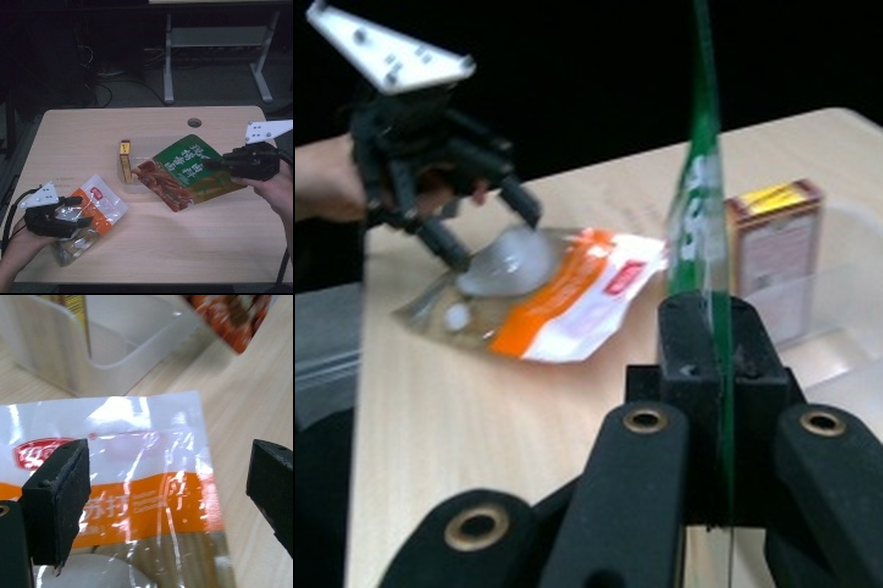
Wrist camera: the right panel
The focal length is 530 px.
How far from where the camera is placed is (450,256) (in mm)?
355

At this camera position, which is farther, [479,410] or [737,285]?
[479,410]

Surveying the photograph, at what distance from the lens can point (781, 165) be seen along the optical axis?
1.911 ft

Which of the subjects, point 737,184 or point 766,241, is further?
point 737,184

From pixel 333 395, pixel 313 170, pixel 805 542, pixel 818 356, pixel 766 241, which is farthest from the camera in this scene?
pixel 333 395

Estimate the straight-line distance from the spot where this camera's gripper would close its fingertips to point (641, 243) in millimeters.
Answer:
343

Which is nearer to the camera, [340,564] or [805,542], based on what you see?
[805,542]

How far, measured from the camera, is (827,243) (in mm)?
363

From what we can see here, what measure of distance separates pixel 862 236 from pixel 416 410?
33.7 cm

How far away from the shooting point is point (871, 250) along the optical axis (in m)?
0.337

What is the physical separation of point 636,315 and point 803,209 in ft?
0.554

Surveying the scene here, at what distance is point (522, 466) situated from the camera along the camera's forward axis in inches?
13.75

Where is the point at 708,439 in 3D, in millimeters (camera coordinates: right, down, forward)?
(17, 21, 75)

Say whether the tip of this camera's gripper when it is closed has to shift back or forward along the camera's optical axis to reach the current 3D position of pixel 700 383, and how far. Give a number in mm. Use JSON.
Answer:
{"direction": "back", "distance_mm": 36}

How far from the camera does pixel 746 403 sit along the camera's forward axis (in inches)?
2.90

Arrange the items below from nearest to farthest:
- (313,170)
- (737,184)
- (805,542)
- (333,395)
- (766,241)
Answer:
(805,542), (766,241), (313,170), (737,184), (333,395)

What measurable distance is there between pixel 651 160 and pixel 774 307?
0.330m

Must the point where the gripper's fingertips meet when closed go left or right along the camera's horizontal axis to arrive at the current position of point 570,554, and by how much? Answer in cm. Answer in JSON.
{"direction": "left", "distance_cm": 2.3}

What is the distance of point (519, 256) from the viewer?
1.464 feet

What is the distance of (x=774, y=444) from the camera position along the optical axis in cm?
7.4

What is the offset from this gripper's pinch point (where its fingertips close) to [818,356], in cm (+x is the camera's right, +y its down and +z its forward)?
(14.5, 3.9, 26.1)

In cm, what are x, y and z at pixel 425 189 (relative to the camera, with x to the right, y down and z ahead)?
(-12.4, -8.0, 42.7)

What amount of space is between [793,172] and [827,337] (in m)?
0.251

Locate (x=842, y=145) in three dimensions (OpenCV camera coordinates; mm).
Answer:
(297, -174, 594)

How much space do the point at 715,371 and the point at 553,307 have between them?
342 mm

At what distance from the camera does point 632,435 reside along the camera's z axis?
6.6 cm

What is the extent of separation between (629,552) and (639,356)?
35.6 centimetres
